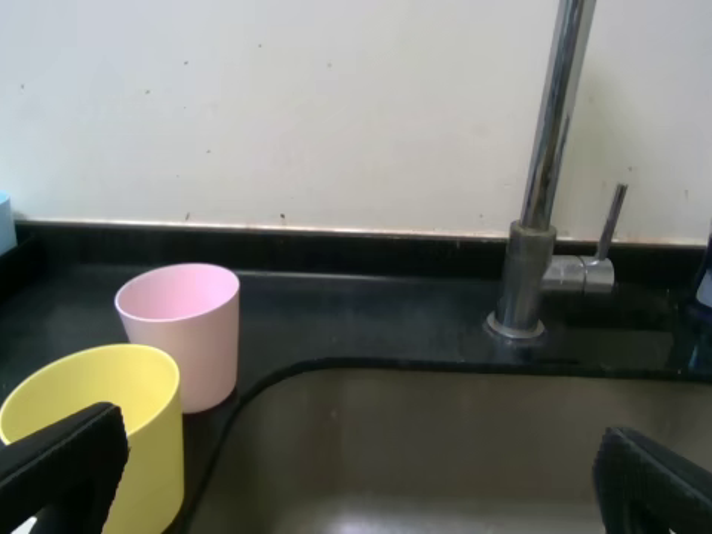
I'm aiming for the tap seen at (548, 149): left or right from here? Tell me briefly.
=> Going by the photo, right.
What's the along-axis gap between the gripper tips and the tap seen at (548, 149)? Give it in centimetres. Tell me briefly.
=> It's 29.5 cm.
